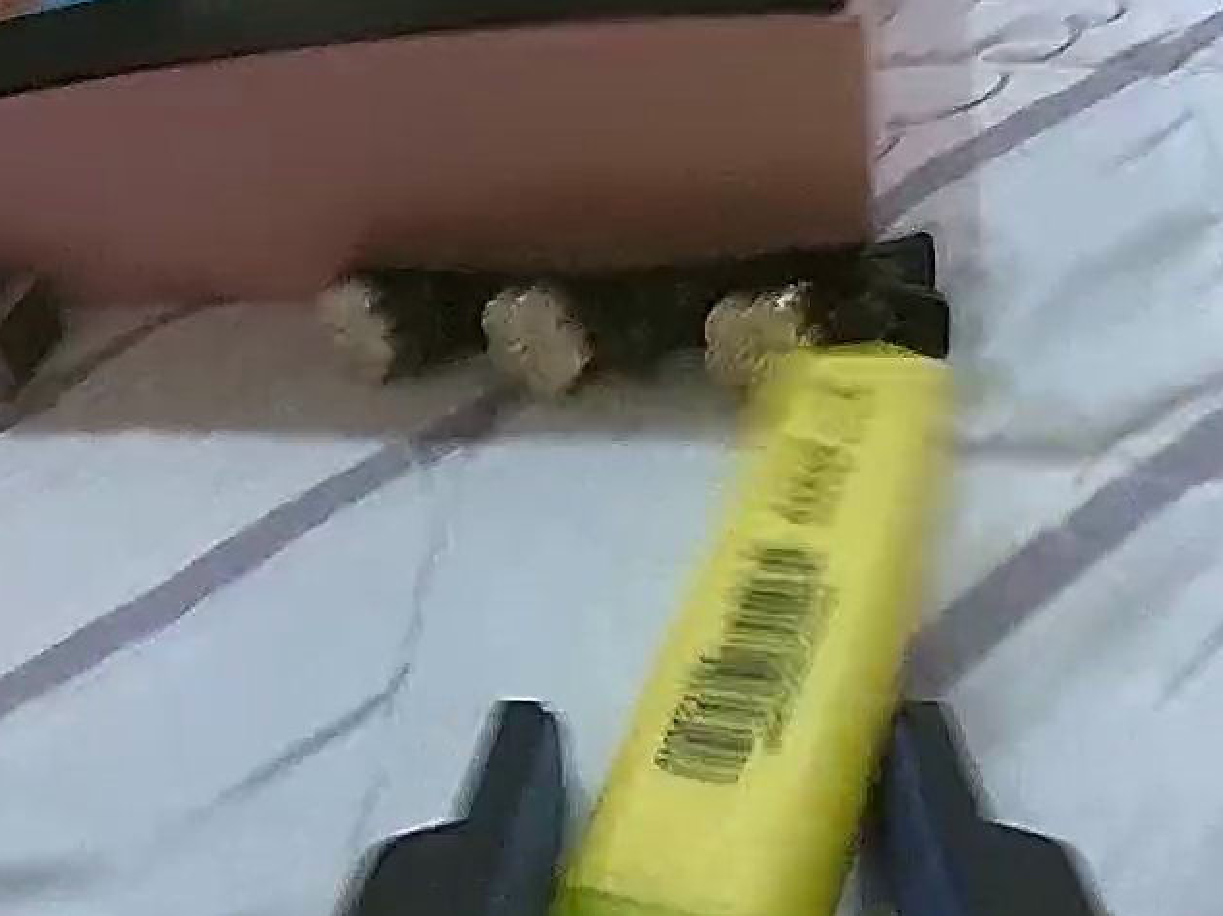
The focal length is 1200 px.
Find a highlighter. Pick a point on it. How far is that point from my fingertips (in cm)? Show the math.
Where the fingertips would meet: at (721, 770), depth ≈ 12.9 cm
Highlighter: at (756, 764), depth ≈ 10.3 cm
Forward = object depth − fingertip depth = 10.3 − 12.9 = -2.6 cm
Right of the fingertips ≈ 0.3 cm
Down from the fingertips ≈ -0.8 cm
Total distance = √(forward² + right² + down²) = √((-2.6)² + 0.3² + (-0.8)²) = 2.7 cm
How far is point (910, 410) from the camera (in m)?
0.135
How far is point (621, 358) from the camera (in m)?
0.160
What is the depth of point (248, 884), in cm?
11.9
